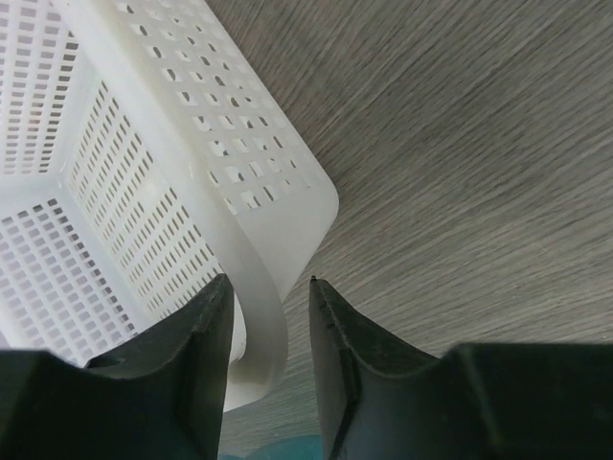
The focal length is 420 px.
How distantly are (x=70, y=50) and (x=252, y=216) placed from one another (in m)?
0.225

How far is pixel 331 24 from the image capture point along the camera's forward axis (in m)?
0.178

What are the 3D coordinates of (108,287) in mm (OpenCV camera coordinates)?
(-190, 55, 384)

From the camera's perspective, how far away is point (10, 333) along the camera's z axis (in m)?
0.335

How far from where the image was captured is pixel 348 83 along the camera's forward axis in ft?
0.602

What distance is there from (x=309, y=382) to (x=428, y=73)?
205 mm

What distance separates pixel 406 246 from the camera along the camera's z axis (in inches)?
7.73

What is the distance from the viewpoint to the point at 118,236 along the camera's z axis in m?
0.360

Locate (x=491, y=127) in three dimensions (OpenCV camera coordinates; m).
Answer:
(0.068, -0.038, 0.157)

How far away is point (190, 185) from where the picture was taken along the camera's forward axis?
0.111 m

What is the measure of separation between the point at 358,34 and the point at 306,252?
3.64 inches

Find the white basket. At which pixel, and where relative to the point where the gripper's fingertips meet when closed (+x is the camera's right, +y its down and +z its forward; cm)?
(111, 192), offset (-15.2, -5.1, 19.0)

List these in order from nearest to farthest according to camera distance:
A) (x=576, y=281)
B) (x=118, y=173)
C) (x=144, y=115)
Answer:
(x=144, y=115), (x=576, y=281), (x=118, y=173)

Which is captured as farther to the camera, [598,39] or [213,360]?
[598,39]

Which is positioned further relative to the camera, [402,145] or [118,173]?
[118,173]

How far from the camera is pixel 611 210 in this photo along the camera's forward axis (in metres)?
0.145

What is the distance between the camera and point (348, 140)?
0.636 ft
